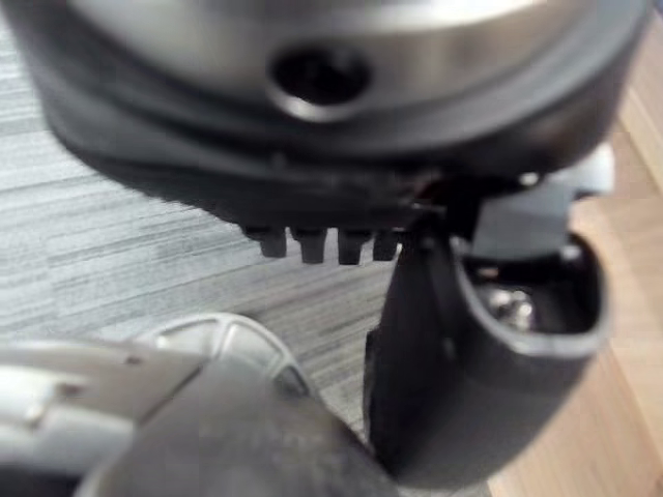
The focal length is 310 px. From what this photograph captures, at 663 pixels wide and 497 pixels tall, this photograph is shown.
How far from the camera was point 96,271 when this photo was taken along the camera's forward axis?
0.497 m

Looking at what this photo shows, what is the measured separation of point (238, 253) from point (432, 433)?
54.6 cm

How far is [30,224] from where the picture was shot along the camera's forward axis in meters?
0.484

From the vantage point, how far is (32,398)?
0.086m

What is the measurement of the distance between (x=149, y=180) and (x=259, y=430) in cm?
7.9

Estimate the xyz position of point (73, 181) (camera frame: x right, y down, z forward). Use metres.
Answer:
(-0.456, -0.148, 0.512)

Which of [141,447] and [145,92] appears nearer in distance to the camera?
[145,92]

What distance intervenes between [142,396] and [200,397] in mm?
17

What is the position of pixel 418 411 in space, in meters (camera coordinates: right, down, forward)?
(0.015, 0.030, 0.064)

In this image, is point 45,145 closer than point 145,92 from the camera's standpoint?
No

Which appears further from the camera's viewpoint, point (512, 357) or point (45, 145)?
point (45, 145)

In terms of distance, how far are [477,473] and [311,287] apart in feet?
1.734

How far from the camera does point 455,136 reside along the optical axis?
4.7cm

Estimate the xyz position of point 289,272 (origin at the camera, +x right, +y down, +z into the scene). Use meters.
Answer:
(-0.104, 0.008, 0.579)

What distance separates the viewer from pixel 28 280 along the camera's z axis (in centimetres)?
46.9

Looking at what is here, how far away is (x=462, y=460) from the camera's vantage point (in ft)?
0.200

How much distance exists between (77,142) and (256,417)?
88 mm

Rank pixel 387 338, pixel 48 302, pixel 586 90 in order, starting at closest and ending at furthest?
pixel 586 90 → pixel 387 338 → pixel 48 302

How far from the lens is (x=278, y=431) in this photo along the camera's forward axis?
9.9 cm

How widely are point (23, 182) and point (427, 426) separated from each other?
28.03 inches

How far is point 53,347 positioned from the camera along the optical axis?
132 mm

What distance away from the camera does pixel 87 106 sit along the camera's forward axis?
0.146ft

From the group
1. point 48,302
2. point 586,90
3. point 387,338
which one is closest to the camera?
point 586,90
